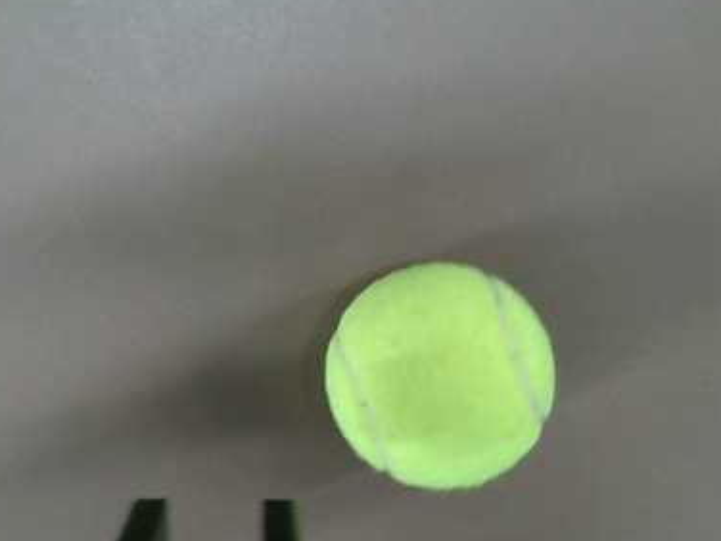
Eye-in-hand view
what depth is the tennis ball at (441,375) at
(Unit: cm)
About 20.0 centimeters.
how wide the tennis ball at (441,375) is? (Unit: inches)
About 2.5 inches.
